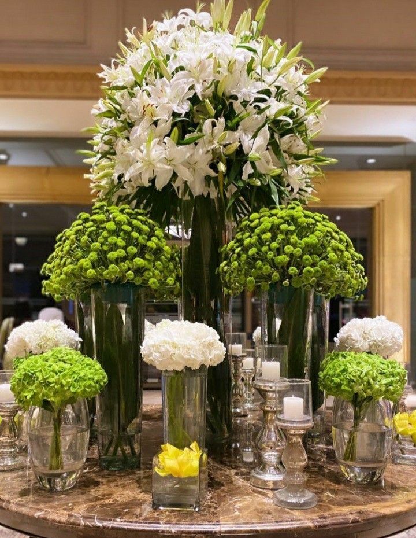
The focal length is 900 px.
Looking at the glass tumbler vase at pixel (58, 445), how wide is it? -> Approximately 0.12 meters.
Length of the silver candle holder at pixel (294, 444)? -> Approximately 0.26 meters.
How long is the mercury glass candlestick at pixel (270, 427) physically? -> Approximately 0.31 meters.
